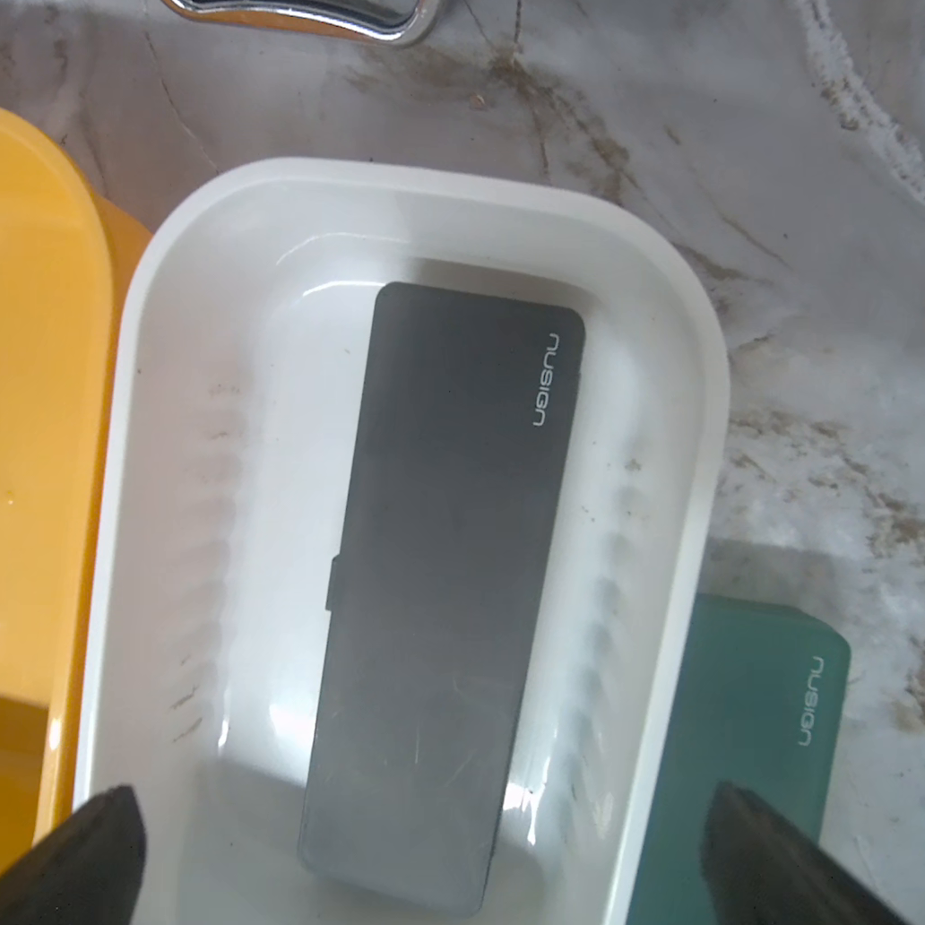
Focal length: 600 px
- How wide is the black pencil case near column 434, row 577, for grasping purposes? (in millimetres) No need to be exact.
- Approximately 70 millimeters.
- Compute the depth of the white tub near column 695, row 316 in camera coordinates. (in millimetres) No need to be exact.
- The camera is 145 millimeters from the white tub near column 695, row 316.
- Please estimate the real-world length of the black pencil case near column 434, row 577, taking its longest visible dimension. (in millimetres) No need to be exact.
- 193 millimeters end to end.
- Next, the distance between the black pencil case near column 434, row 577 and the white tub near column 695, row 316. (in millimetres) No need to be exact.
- Approximately 106 millimeters.
